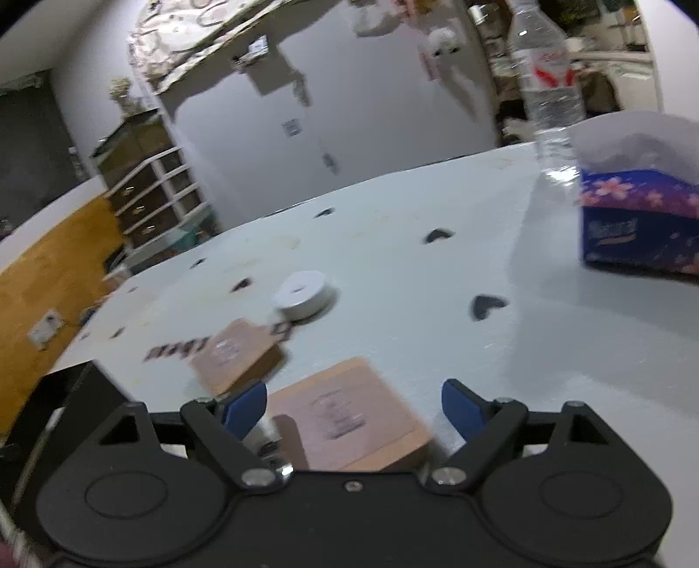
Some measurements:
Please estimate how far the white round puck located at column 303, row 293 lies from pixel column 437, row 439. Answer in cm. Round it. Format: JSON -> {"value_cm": 16}
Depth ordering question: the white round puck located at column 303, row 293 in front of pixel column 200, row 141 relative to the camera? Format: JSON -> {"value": true}
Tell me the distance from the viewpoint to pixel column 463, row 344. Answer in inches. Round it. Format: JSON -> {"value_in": 7}
